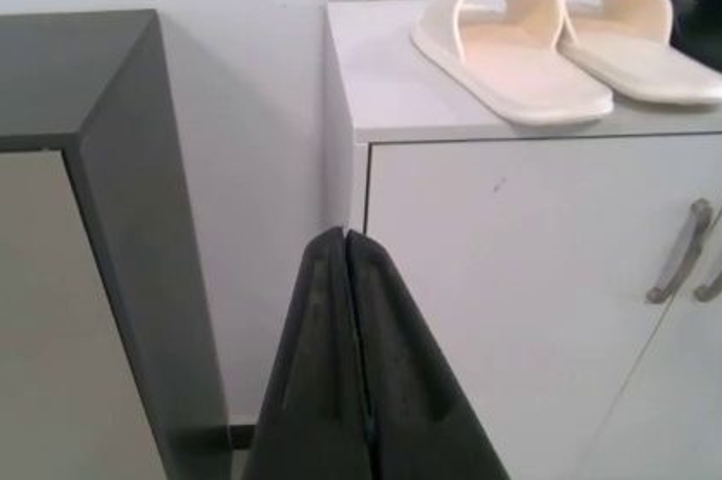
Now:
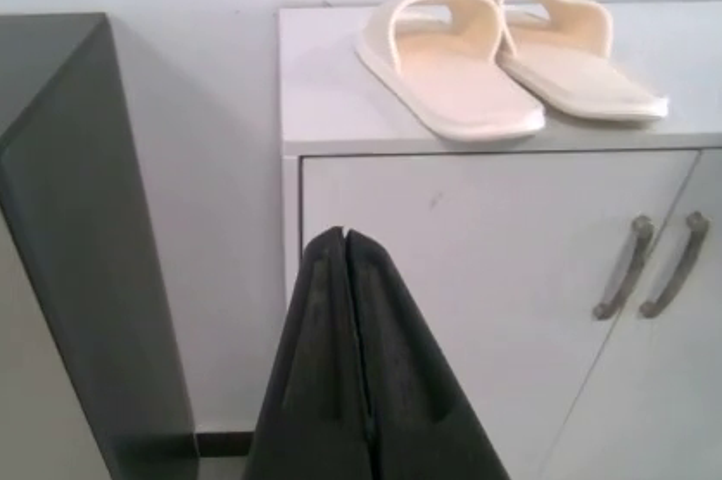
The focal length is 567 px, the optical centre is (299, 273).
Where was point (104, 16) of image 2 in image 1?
[154, 12]
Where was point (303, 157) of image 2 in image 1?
[372, 144]
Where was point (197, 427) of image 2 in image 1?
[231, 419]
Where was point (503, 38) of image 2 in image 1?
[564, 27]
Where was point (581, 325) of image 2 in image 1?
[633, 310]
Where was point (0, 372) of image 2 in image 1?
[64, 360]
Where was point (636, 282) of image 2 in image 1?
[693, 266]
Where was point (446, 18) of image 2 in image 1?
[501, 8]
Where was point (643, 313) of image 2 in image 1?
[697, 297]
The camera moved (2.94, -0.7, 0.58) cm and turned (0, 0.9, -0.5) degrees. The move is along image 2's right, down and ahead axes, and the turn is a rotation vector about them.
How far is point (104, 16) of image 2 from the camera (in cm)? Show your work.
In image 1: (154, 12)
Lens distortion: small
With the camera's turn undone = (154, 12) rotated by (0, -0.9, 0.5) degrees = (147, 10)
Parallax in x = 147 - 104 = 43 px
Pixels from centre = 147 - 299 = -152 px
Depth = (focal length * move right - pixels from centre * move ahead) / parallax = (567 * 2.94 - (-152) * 0.58) / 43 = (1666.98 - (-88.16)) / 43 = 1755.14 / 43 = 40.8 cm
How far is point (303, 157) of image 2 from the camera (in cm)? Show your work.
In image 1: (372, 144)
Lens distortion: small
With the camera's turn undone = (372, 144) rotated by (0, -0.9, 0.5) degrees = (364, 145)
Parallax in x = 364 - 303 = 61 px
Pixels from centre = 364 - 299 = 65 px
Depth = (focal length * move right - pixels from centre * move ahead) / parallax = (567 * 2.94 - 65 * 0.58) / 61 = (1666.98 - 37.7) / 61 = 1629.28 / 61 = 26.7 cm
